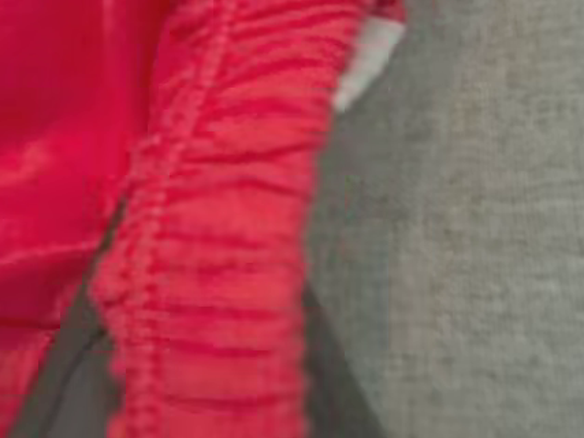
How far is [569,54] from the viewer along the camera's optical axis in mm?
97

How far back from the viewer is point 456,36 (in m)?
0.101

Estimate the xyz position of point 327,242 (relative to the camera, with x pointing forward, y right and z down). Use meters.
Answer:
(0.092, 0.004, 0.003)

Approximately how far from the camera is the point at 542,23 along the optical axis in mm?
99

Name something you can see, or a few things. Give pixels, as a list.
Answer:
- waistband (237,197)

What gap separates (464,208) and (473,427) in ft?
0.085

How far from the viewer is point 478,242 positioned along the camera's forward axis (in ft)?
0.292

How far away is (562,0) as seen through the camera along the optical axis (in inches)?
3.94

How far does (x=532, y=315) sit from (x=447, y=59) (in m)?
0.037

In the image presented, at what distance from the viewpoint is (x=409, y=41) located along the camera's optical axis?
10.2 centimetres

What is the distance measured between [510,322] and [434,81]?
0.112 feet

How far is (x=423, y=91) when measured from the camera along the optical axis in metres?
0.099

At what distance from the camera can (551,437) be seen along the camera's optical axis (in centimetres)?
8.0

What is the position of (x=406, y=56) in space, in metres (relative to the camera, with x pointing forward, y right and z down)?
(0.101, 0.017, -0.024)
